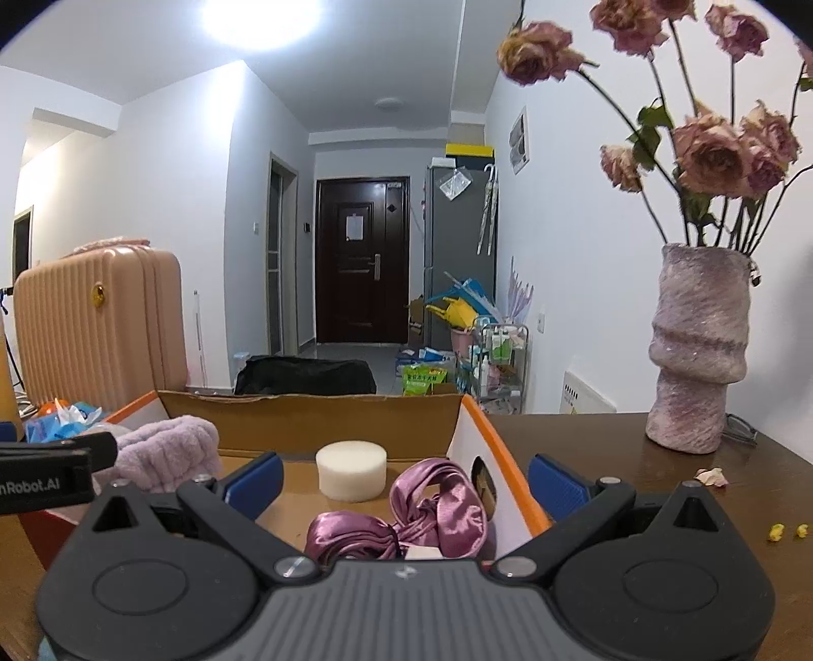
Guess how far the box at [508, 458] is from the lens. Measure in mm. 227 mm.
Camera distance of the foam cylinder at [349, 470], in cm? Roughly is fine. 29 cm.
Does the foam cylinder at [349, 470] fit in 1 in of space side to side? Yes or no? No.
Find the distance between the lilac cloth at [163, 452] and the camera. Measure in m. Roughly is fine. 0.19 m.
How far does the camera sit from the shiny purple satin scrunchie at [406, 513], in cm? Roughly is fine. 21 cm.
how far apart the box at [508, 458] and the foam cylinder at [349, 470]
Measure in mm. 128 mm.
